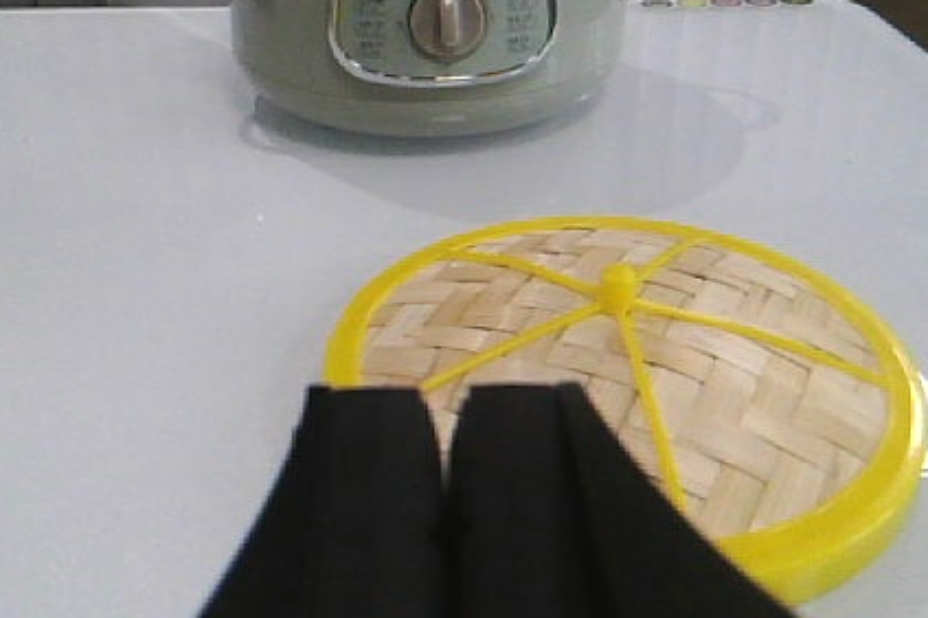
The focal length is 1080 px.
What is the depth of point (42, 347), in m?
0.45
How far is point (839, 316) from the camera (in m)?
0.43
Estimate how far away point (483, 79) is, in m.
0.58
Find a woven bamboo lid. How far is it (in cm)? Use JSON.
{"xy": [764, 397], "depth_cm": 36.7}
